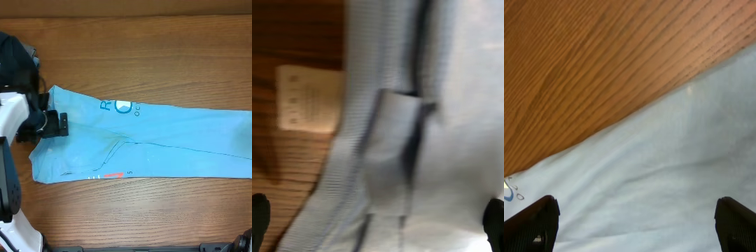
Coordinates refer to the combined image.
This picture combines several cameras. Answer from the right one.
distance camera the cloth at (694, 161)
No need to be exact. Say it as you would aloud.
two hundred thirty millimetres

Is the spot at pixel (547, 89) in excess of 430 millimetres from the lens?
no

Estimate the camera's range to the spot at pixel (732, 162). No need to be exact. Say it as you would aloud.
two hundred thirteen millimetres

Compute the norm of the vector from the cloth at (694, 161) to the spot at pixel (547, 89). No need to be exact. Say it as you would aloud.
two hundred five millimetres

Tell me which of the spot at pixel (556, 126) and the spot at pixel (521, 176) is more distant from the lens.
the spot at pixel (521, 176)

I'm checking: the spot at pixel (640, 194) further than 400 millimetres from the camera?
no

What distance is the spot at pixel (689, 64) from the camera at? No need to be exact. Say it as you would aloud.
two hundred eight millimetres

